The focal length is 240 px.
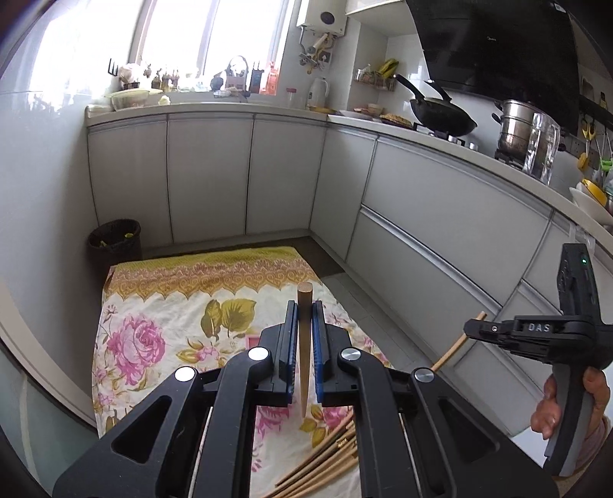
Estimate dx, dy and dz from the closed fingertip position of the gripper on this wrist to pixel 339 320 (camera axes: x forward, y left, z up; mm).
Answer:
(428, -80, -138)

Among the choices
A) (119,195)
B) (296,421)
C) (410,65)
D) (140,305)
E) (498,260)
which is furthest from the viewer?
(410,65)

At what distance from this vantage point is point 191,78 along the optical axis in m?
1.12

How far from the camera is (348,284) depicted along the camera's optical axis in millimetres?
1196

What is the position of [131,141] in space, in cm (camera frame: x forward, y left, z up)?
(72.8, 75.1, 46.7)

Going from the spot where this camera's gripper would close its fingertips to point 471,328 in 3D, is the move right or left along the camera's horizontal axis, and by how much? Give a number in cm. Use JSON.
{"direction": "right", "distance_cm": 17.2}

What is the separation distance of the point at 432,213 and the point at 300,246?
0.86 metres

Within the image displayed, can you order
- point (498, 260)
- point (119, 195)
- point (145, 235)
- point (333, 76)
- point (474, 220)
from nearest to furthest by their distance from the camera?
1. point (498, 260)
2. point (474, 220)
3. point (119, 195)
4. point (145, 235)
5. point (333, 76)

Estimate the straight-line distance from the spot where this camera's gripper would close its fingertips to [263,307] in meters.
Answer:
0.45

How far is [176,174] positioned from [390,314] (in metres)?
1.17

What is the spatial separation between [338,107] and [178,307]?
5.091 ft

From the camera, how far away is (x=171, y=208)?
99.2cm

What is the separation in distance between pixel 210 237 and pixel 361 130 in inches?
36.37

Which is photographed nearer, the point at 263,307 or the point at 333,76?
the point at 263,307

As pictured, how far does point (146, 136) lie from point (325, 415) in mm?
1141

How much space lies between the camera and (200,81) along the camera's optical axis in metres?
1.17

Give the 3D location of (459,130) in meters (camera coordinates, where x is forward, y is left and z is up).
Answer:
(0.774, -0.668, 0.524)

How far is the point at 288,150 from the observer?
44.55 inches

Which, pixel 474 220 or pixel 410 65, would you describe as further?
pixel 410 65

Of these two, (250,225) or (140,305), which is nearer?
(140,305)

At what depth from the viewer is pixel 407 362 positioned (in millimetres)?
807

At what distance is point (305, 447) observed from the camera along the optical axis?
0.29 meters

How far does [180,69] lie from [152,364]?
5.477 feet

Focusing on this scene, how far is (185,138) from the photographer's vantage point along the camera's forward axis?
0.85m

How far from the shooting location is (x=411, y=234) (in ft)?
2.68

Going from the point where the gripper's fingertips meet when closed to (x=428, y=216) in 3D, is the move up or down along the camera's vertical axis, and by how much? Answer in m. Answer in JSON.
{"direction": "up", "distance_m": 0.152}

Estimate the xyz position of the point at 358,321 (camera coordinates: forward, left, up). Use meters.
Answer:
(0.979, -0.225, -0.309)
